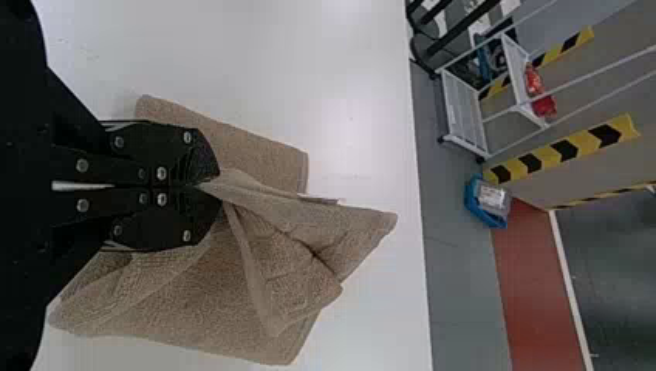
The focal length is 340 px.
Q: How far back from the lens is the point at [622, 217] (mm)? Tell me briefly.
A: From the viewpoint of this photo, the point at [622, 217] is 3634 mm away.
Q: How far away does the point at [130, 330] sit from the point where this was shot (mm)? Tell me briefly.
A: From where the picture was taken, the point at [130, 330] is about 246 mm away.
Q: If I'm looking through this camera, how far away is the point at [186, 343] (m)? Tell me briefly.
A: The estimated depth of the point at [186, 343] from the camera is 0.263 m.
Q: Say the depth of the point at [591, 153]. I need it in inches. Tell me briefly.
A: Measured from the camera, the point at [591, 153] is 71.1 in away.
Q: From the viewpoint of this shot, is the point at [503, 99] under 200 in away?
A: yes
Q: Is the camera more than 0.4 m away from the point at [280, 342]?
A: no
